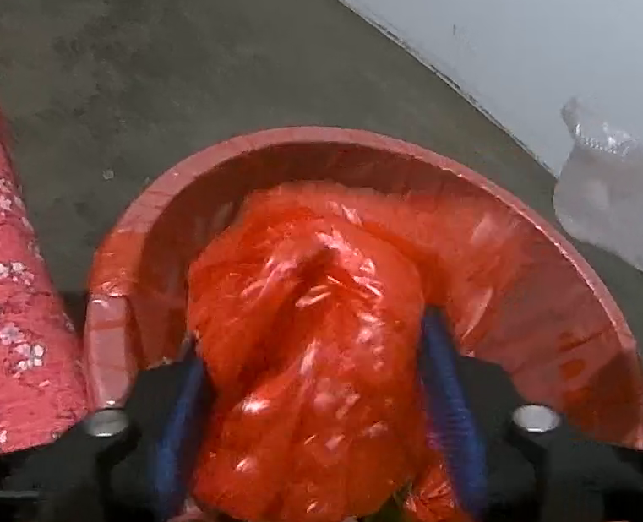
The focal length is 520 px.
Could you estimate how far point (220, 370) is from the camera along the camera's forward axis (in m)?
0.107

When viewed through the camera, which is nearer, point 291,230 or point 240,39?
point 291,230

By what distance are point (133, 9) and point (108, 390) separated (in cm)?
140.0

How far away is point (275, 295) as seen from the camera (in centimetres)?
11.4

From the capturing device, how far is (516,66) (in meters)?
1.258

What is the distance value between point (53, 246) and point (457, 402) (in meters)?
0.810

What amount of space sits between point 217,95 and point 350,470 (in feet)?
3.643

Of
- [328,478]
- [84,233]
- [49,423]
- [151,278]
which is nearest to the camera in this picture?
[328,478]

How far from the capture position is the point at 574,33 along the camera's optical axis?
3.576 ft

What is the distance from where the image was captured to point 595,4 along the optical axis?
3.331 ft

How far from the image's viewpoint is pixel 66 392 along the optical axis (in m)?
0.160

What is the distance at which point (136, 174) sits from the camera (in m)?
0.904

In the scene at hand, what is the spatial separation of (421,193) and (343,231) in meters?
0.208

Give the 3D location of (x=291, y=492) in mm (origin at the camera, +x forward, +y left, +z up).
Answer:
(113, 7, -54)

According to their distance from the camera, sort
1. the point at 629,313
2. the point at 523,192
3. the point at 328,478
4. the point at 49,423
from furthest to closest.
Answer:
the point at 523,192, the point at 629,313, the point at 49,423, the point at 328,478

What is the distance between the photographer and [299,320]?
11.6 cm

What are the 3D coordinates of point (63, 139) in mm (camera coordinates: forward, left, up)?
(898, 499, 221)

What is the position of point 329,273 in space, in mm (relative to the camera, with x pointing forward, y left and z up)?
(119, -2, -3)

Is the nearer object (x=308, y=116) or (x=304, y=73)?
(x=308, y=116)

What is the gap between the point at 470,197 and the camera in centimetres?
31.6

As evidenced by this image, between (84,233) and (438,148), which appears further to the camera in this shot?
(438,148)

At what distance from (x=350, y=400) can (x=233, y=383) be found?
0.025 m
